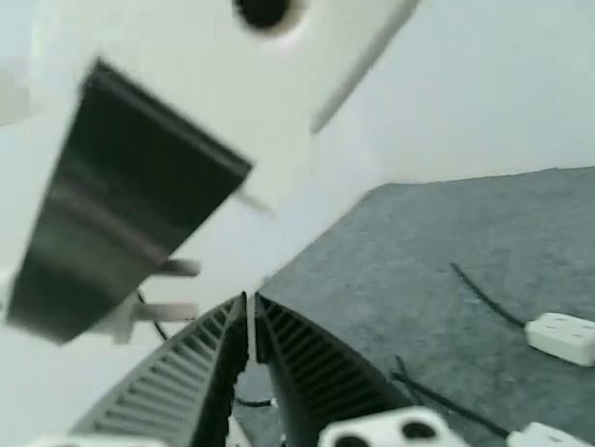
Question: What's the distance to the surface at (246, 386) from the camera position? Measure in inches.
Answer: About 18 inches

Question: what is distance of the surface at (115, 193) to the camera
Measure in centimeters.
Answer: About 6 centimeters

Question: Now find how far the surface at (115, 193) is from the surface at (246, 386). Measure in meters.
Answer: About 0.43 meters

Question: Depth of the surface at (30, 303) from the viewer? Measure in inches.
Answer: About 3 inches

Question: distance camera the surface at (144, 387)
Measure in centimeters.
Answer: About 9 centimeters

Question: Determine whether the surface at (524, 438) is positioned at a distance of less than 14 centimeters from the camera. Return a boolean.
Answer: False

